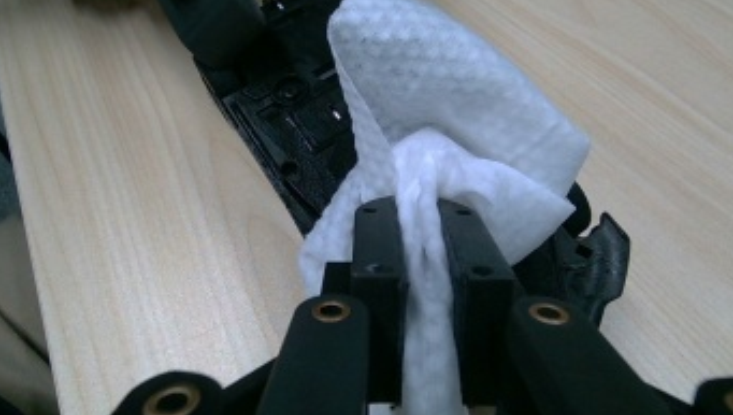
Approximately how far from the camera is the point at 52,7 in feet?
0.746

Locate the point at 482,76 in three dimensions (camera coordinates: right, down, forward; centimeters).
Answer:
(2.5, -2.8, 9.9)

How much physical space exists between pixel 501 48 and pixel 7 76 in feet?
0.698

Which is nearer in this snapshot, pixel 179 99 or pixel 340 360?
pixel 340 360

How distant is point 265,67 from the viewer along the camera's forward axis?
0.152 m

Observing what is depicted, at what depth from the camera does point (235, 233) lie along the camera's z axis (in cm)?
15.1

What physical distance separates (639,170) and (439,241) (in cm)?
10.8

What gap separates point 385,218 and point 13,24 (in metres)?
0.235

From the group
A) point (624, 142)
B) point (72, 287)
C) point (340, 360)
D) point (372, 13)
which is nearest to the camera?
point (340, 360)

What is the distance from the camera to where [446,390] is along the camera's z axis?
0.243ft

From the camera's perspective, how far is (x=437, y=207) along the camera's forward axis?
95mm

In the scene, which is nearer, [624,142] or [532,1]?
[624,142]

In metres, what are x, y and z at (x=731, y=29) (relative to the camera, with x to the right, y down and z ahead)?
(0.156, -0.076, 0.197)

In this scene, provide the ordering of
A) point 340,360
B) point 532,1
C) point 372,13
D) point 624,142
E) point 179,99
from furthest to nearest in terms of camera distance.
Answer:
1. point 532,1
2. point 179,99
3. point 624,142
4. point 372,13
5. point 340,360

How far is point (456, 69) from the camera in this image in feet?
0.323

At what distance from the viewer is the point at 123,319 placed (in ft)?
0.446

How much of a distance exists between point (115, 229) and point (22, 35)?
132mm

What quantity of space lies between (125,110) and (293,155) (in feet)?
0.300

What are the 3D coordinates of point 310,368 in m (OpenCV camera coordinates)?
(-0.007, 0.019, 0.056)

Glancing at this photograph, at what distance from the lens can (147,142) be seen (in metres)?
0.175

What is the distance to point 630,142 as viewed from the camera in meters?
0.165

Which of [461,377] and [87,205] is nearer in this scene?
[461,377]
